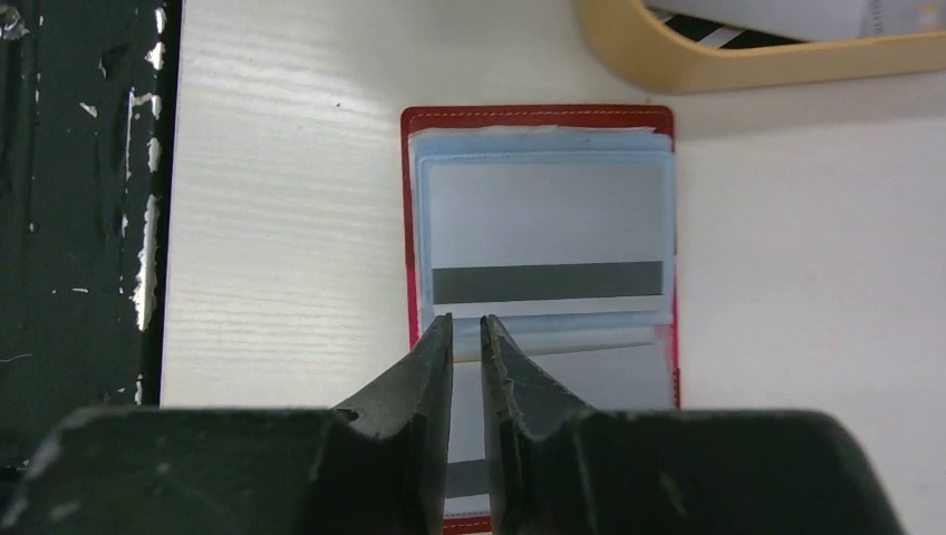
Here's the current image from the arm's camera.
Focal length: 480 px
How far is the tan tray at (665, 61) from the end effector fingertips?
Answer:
The fingertips are 106 mm from the tan tray.
